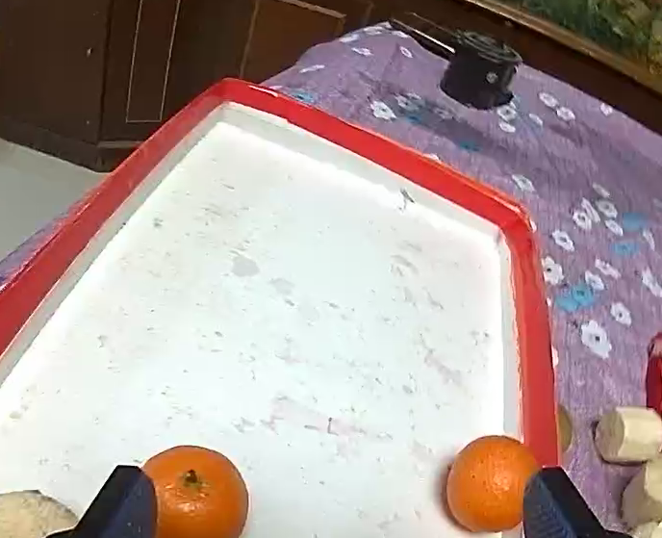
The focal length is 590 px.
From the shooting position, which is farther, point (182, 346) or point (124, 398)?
point (182, 346)

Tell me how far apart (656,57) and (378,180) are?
1.248 metres

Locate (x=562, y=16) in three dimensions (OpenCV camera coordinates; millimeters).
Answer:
(548, -613, 1257)

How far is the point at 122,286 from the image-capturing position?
0.763 ft

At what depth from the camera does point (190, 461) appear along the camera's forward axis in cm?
15.6

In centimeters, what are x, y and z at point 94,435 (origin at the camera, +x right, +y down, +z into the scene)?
(-7.8, 5.4, 18.0)

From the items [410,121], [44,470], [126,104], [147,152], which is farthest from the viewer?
[126,104]

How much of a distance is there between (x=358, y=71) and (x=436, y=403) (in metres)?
0.361

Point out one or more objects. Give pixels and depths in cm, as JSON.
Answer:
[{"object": "wooden cabinet", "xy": [114, 40], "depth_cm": 136.2}]

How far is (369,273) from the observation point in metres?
0.290

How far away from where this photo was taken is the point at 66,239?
0.213 metres

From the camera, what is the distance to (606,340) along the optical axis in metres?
0.319

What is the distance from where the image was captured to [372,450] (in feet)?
0.689

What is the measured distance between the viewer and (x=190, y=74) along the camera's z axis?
1.506 metres

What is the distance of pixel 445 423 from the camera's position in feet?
0.759

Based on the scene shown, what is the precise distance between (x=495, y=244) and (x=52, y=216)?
1.350m

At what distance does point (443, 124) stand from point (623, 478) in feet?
1.112

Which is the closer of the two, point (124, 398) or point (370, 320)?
point (124, 398)
